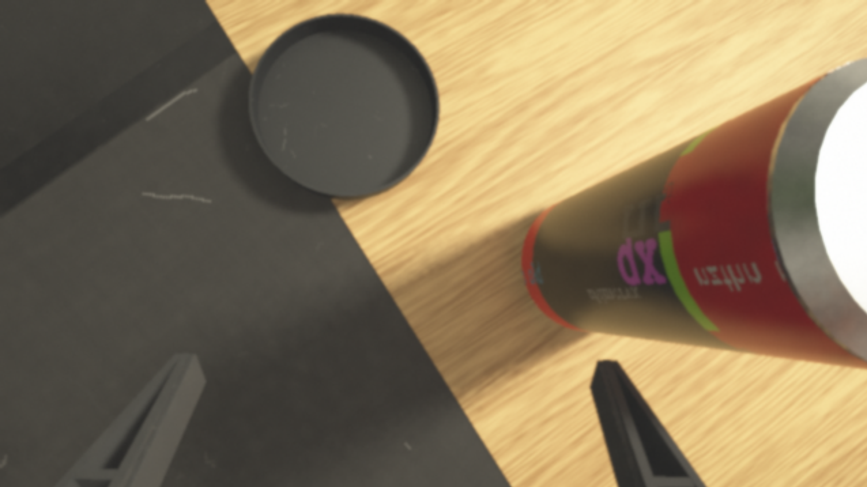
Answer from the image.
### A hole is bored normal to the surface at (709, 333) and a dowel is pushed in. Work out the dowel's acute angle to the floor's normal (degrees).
approximately 90°

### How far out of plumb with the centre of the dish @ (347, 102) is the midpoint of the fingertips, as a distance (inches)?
approximately 3 inches

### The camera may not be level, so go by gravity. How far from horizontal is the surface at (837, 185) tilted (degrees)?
approximately 0°

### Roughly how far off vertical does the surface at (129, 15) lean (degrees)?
approximately 0°

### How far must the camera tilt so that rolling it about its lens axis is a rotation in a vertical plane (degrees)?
approximately 80°

